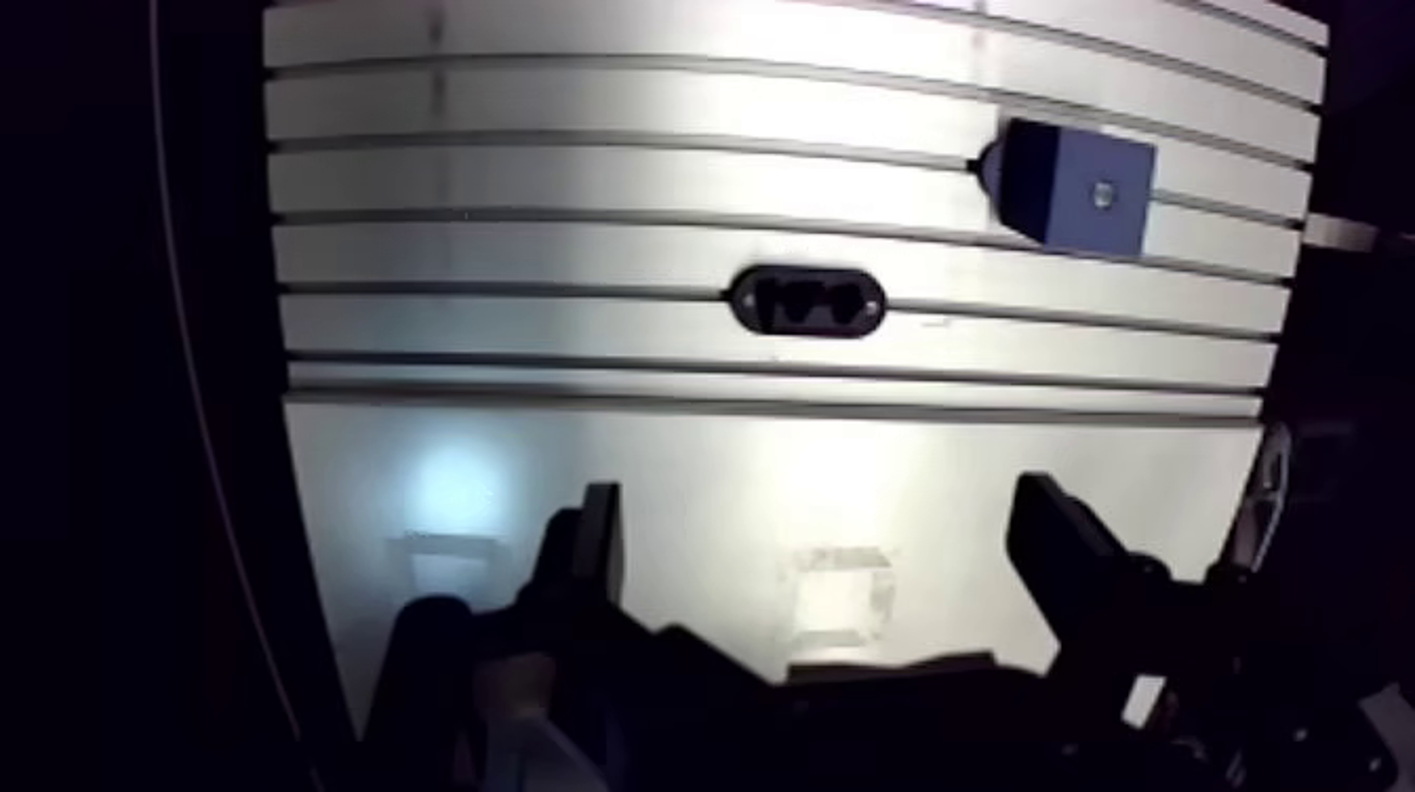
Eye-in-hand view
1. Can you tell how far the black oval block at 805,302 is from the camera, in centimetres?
About 51.2 centimetres.
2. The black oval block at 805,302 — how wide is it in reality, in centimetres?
Around 4.6 centimetres across.
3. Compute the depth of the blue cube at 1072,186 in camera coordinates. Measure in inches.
About 17.0 inches from the camera.
